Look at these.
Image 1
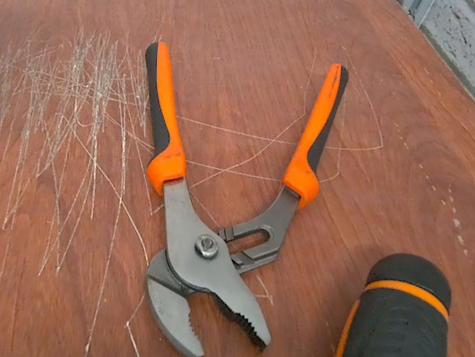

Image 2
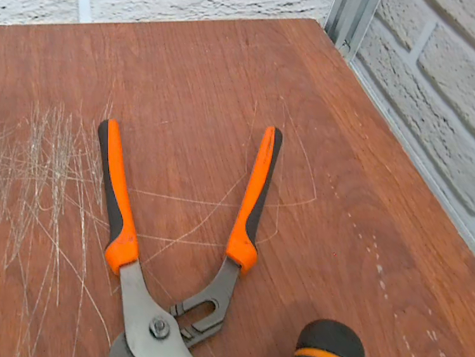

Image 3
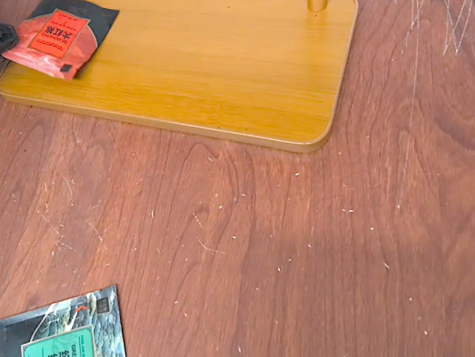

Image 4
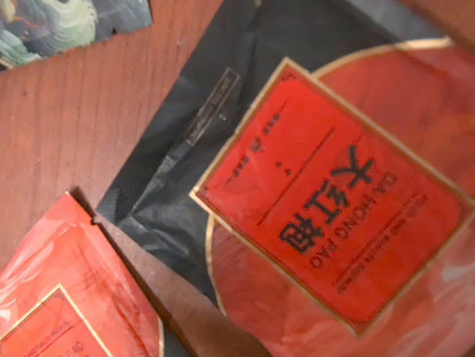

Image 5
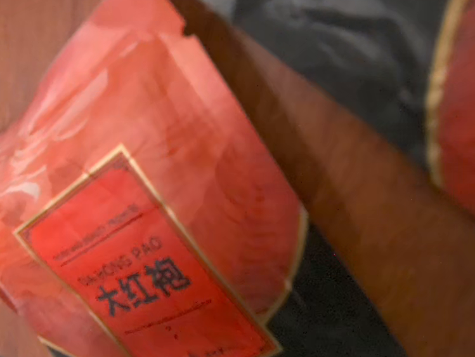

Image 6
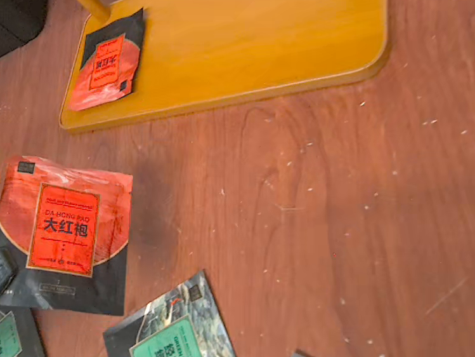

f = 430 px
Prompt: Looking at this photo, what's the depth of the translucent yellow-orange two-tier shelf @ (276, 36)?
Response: 12.7 in

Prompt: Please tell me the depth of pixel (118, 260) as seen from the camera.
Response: 9.1 in

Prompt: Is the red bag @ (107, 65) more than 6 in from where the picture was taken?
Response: Yes

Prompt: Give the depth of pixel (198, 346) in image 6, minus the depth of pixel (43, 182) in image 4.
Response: 5.6 in

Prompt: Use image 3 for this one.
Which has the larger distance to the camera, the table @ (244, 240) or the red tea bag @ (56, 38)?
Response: The red tea bag

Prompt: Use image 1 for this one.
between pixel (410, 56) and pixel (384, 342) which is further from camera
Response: Pixel (410, 56)

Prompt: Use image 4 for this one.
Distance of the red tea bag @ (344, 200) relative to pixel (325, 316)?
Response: 1.1 in

